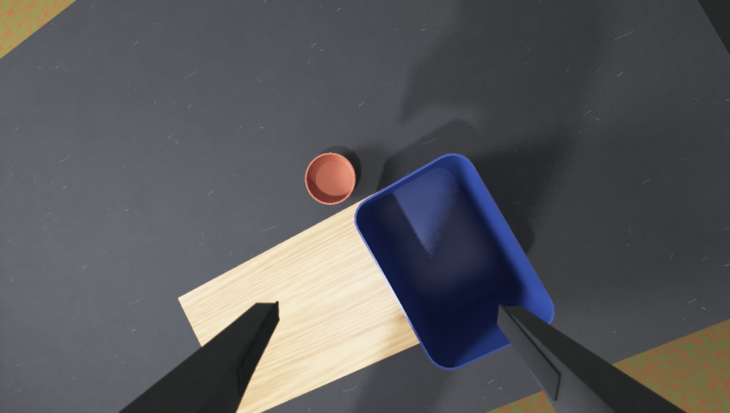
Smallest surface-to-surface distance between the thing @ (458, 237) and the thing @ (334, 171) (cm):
2.9 cm
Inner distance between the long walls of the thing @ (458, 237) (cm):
12.0 cm
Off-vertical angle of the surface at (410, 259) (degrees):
90°
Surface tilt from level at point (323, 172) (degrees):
1°
